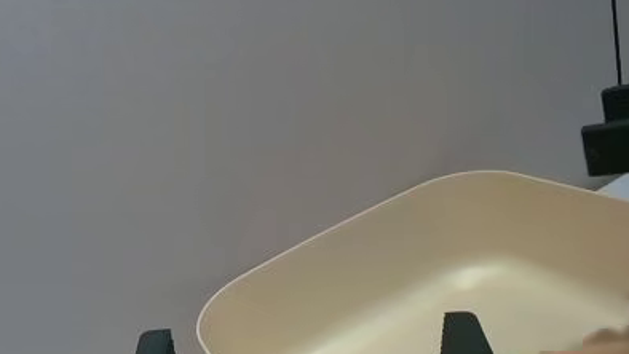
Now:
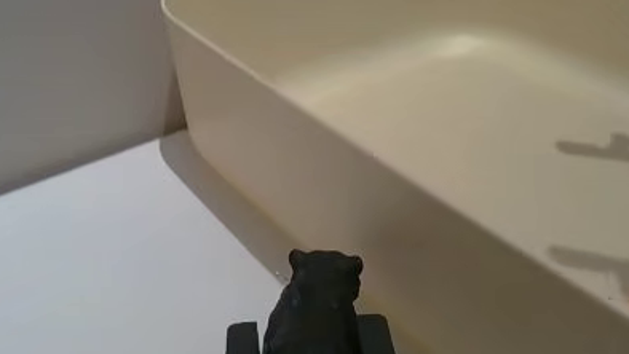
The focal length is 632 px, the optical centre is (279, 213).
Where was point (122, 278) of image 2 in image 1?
out of view
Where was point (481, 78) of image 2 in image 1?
[486, 309]
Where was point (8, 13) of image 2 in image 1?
[94, 352]
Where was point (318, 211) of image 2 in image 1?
out of view
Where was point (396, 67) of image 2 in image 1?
[413, 309]
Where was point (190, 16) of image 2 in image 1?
[223, 321]
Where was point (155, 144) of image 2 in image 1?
out of view
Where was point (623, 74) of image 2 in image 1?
[606, 294]
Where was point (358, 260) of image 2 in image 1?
out of view
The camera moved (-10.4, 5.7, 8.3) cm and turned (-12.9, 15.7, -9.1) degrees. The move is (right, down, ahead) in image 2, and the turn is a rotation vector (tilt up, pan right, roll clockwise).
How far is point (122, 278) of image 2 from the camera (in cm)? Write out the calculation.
In image 1: out of view, so can't triangulate
Depth ≈ 25.1 cm
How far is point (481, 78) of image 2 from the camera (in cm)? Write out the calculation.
In image 1: (486, 309)
Lens distortion: small
With the camera's turn undone = (486, 309) rotated by (12.9, -15.7, 9.1) degrees = (299, 181)
Disparity in x = 299 - 481 = -182 px
Pixels from centre = 299 - 279 = 20 px
Depth = (focal length × move right - pixels from centre × move ahead) / disparity = (632 × (-10.4) - 20 × 8.3) / (-182) = (-6572.8 - 166) / (-182) = -6738.8 / (-182) = 37.0 cm
